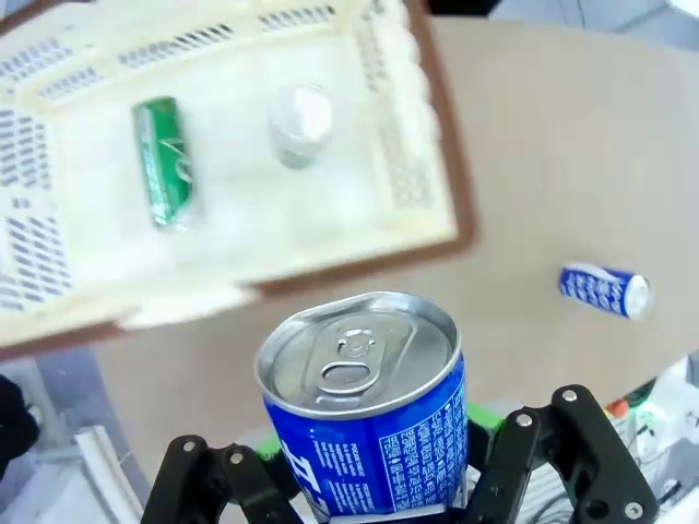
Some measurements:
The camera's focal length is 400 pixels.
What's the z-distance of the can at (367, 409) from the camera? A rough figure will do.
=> Approx. 3 in
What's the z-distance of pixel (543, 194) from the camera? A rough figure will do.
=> Approx. 18 in
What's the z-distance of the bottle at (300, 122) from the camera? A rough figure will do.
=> Approx. 11 in
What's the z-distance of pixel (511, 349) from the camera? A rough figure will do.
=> Approx. 19 in
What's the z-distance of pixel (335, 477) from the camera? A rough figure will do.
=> Approx. 3 in
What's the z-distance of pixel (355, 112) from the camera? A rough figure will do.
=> Approx. 16 in
